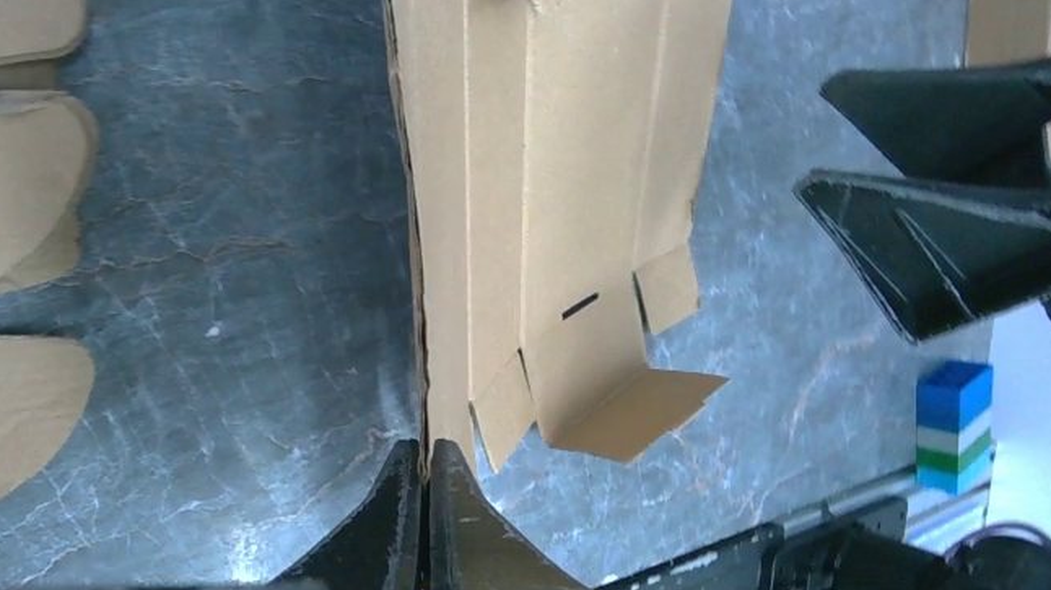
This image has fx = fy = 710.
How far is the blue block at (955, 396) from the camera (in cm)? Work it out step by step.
Real size: about 6.6 cm
Edge pixels: (916, 396), (991, 396)
Apparent size = 991 - 916 = 75 px
Distance = focal length * real size / apparent size = 710 * 6.6 / 75 = 62.5 cm
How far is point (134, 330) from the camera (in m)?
0.238
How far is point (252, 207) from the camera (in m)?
0.254
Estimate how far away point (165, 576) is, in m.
0.257
